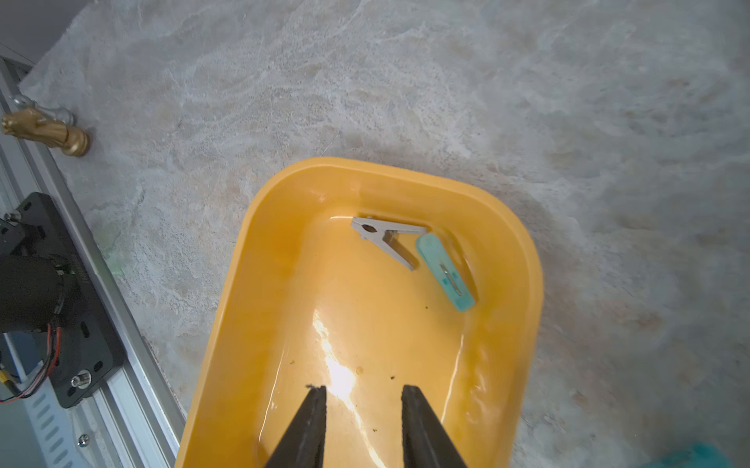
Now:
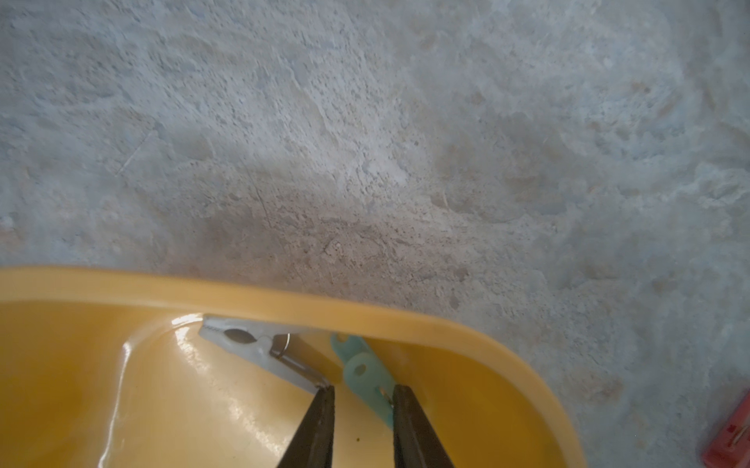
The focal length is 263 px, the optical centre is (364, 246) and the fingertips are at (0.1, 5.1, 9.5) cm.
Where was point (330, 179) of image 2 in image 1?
[423, 155]
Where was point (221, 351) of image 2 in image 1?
[359, 235]
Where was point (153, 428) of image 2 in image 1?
[320, 272]
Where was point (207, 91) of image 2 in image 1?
[364, 115]
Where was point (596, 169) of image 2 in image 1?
[630, 145]
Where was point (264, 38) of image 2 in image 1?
[394, 86]
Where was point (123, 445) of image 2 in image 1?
[304, 277]
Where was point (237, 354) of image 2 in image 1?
[366, 238]
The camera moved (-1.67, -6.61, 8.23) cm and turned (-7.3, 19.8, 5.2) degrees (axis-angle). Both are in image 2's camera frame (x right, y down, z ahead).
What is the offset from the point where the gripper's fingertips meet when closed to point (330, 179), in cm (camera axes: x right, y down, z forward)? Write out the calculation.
Match in image 1: (423, 155)
Lens distortion: small, but non-square pixels can throw off triangulation
Depth ~ 12.0 cm
Right of the camera ~ -1.5 cm
Down from the camera ~ -2.9 cm
From the fingertips = (right, down, depth) - fingertips = (-1.5, -2.9, 12.0) - (0.1, 5.1, 9.5) = (-1.6, -8.0, 2.5) cm
Between the fingers? no
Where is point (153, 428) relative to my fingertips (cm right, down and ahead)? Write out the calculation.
Match in image 1: (320, 272)
Lens distortion: small
With the camera's turn undone = (320, 272) rotated by (7.3, -19.8, -5.2) degrees = (218, 248)
Disparity in y = 248 - 428 = -180 px
Pixels from centre = 248 - 246 = 2 px
Depth = (focal length * move down - pixels from centre * move ahead) / disparity = (263 * (-6.61) - 2 * 8.23) / (-180) = (-1738.43 - 16.46) / (-180) = -1754.89 / (-180) = 9.7 cm
Right of the camera ~ -7.8 cm
Down from the camera ~ 6.2 cm
From the fingertips = (right, down, depth) - fingertips = (-7.8, 6.2, 9.7) - (0.1, 5.1, 9.5) = (-7.9, 1.1, 0.2) cm
Between the fingers? no
